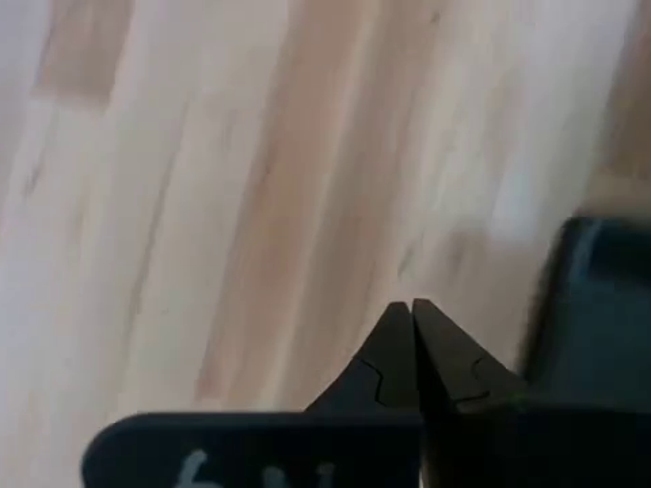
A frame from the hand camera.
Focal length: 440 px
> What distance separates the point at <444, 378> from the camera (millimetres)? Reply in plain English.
Relative to the camera, the point at <444, 378> sits at a depth of 68 mm.
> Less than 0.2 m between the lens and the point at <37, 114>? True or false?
False
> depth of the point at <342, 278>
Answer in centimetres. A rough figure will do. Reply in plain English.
The range from the camera to the point at <342, 278> is 23 cm.
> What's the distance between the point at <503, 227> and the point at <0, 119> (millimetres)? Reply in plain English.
The point at <0, 119> lies at a distance from the point at <503, 227> of about 284 mm.
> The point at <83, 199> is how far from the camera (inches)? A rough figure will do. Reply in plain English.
In this image, the depth of the point at <83, 199> is roughly 10 in.
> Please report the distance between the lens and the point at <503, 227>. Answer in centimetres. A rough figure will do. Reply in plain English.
The point at <503, 227> appears at a camera distance of 22 cm.
